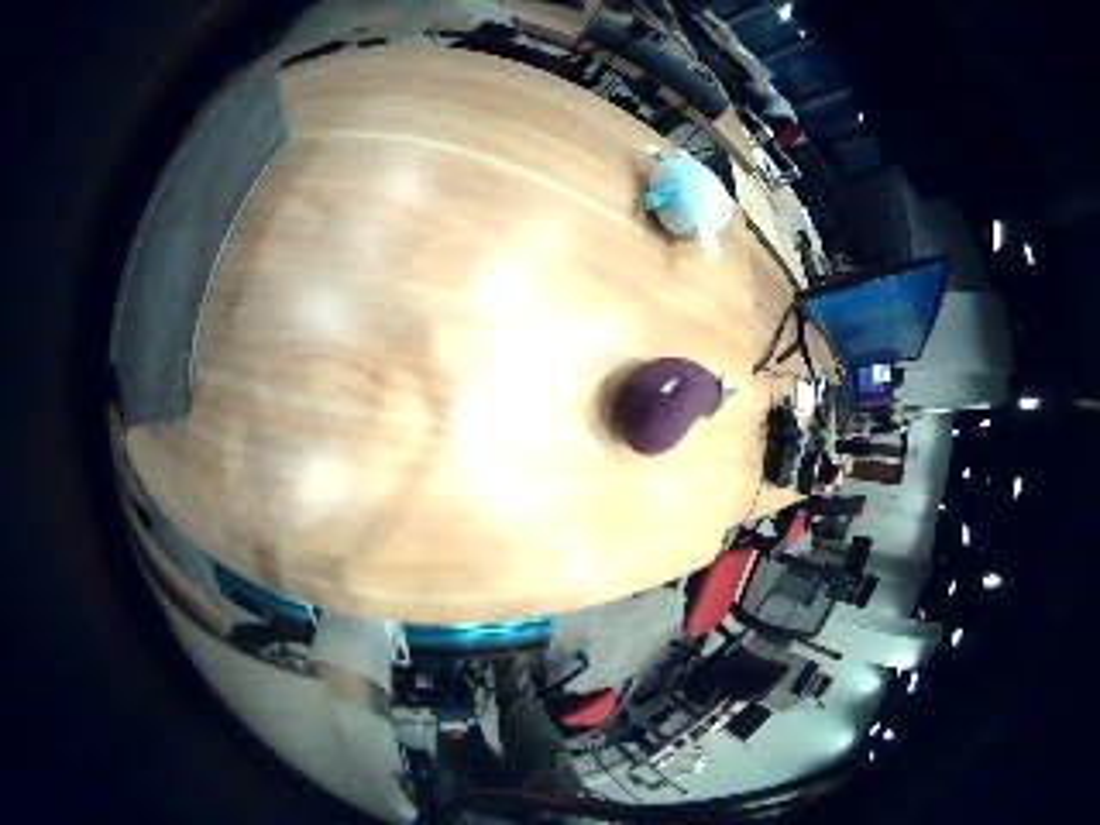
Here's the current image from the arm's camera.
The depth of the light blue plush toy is 10.0 inches.
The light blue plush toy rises 3.3 inches from the table.
